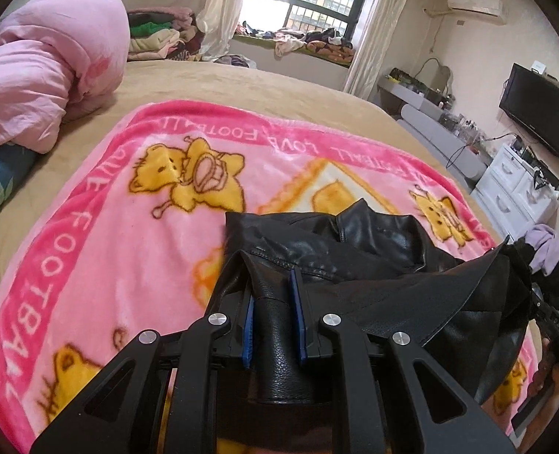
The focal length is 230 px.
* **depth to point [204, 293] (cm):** 21.4
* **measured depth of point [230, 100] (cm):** 67.0
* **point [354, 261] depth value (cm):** 23.7
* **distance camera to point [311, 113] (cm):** 75.5
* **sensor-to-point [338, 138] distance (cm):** 59.0
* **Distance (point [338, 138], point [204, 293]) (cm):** 54.8
